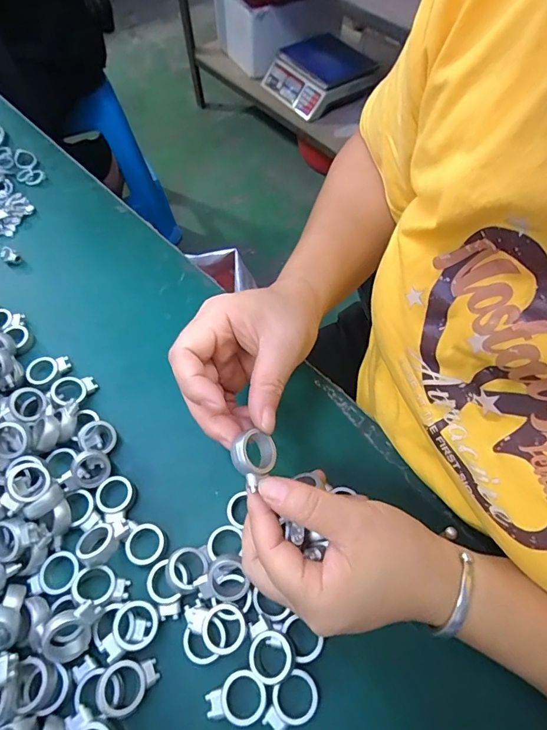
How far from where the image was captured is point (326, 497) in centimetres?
21.8

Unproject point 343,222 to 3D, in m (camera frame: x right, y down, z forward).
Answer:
(0.053, -0.106, 0.318)

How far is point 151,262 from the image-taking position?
418mm

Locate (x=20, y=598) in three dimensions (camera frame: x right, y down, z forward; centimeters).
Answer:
(-15.6, 14.4, 26.3)

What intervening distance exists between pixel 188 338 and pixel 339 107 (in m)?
1.31

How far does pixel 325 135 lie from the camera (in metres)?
1.29

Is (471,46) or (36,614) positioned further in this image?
(36,614)

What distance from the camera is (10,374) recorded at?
0.34 m

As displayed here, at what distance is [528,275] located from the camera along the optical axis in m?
0.19

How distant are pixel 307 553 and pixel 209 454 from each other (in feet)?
0.40

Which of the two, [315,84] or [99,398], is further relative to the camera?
[315,84]

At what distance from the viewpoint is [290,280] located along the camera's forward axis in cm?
28.8

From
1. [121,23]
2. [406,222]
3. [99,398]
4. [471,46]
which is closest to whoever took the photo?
[471,46]

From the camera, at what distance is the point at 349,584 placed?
203 millimetres

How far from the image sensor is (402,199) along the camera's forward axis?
301 mm

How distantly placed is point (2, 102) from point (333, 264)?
0.54 metres

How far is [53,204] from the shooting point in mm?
461

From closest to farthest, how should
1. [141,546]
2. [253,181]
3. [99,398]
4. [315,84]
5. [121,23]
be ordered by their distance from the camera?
1. [141,546]
2. [99,398]
3. [315,84]
4. [253,181]
5. [121,23]

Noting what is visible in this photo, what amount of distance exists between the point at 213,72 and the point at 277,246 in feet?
2.01

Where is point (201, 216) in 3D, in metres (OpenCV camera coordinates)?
(-0.233, -0.484, 1.387)

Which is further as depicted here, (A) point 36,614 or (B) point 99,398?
(B) point 99,398

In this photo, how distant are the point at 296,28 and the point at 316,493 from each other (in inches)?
59.31

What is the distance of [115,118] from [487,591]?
46.89 inches
